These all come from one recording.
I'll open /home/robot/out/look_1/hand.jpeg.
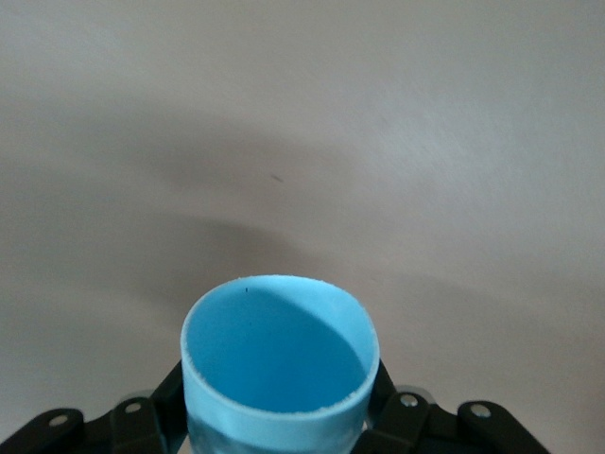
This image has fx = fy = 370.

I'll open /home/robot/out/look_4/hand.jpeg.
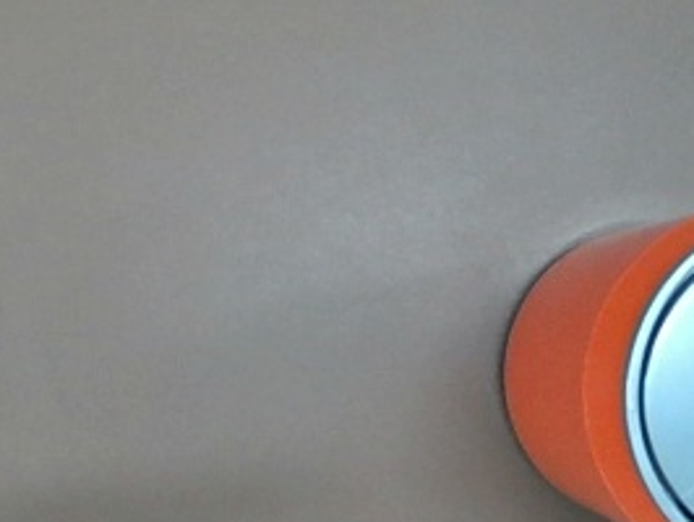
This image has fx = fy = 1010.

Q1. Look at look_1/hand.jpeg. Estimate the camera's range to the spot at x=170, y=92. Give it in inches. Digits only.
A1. 9.9

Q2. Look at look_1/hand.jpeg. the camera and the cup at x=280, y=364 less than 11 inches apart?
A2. yes

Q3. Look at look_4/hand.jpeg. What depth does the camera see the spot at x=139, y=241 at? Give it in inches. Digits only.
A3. 25.1

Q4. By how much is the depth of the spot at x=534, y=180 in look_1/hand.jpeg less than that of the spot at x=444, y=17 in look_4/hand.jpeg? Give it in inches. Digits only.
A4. 15.9

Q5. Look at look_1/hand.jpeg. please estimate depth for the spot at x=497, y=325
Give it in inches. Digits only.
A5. 11.1

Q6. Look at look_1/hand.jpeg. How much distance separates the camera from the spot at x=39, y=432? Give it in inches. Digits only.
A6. 3.8

